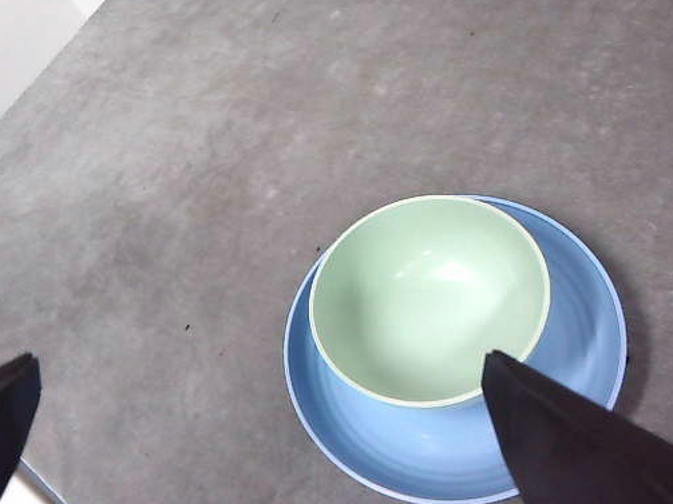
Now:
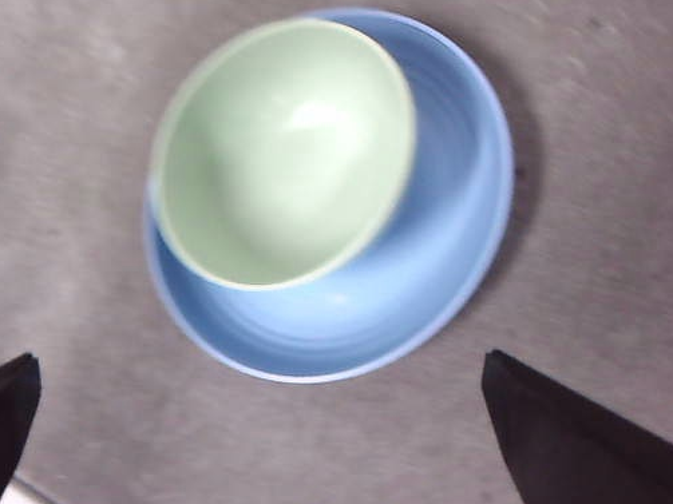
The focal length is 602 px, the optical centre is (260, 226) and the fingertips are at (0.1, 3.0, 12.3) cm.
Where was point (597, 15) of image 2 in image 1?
out of view
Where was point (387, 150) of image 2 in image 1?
[512, 316]
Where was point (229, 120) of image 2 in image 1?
[374, 262]
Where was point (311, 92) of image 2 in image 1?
[453, 255]
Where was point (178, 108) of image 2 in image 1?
[336, 241]
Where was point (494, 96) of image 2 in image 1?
[614, 291]
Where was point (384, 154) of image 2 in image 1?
[509, 319]
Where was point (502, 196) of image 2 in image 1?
[619, 374]
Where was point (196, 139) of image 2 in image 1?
[343, 269]
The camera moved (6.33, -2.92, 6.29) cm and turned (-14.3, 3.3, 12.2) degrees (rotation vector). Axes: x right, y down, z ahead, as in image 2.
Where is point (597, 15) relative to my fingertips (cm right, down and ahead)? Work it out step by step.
Match in image 1: out of view, so can't triangulate
Depth ≈ 29.2 cm
Right of the camera ≈ 16.2 cm
Down from the camera ≈ -10.2 cm
Offset = (right, down, depth) - fingertips = (16.2, -10.2, 29.2) - (0.1, 3.0, 12.3) = (16.1, -13.2, 16.9) cm
Between the fingers? no
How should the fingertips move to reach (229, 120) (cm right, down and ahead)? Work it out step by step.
Match in image 1: (374, 262)
Lens distortion: small
Corrected for the turn = (374, 262) rotated by (14.3, -3.3, -12.2) degrees = (329, 90)
Disparity in x = 329 - 229 = 100 px
Pixels from centre = 329 - 260 = 69 px
Depth = (focal length * move right - pixels from centre * move ahead) / disparity = (602 * 6.33 - 69 * 6.29) / 100 = (3810.66 - 434.01) / 100 = 3376.65 / 100 = 33.8 cm
Right of the camera = (x - centre x) * depth / focal length = (229 - 260) * 33.8 / 602 = -1.7 cm
Down from the camera = (y - centre y) * depth / focal length = (120 - 226) * 33.8 / 602 = -6.0 cm
Offset = (right, down, depth) - fingertips = (-1.7, -6.0, 33.8) - (0.1, 3.0, 12.3) = (-1.8, -9.0, 21.5) cm
Between the fingers? no
